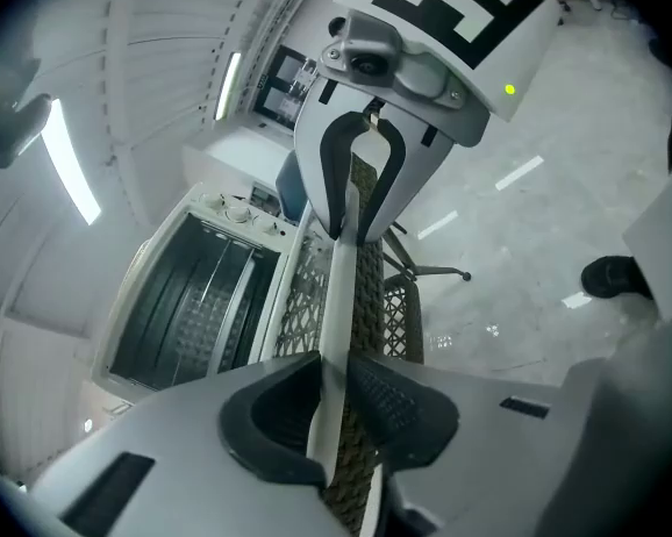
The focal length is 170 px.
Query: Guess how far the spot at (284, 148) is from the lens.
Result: 11.2 feet
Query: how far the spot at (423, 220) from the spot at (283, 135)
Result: 14.5 feet
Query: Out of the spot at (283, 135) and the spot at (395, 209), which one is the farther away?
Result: The spot at (283, 135)
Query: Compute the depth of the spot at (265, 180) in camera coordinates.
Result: 9.0 feet
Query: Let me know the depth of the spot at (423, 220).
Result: 3.3 feet
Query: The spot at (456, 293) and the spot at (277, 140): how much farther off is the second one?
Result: 9.0 feet
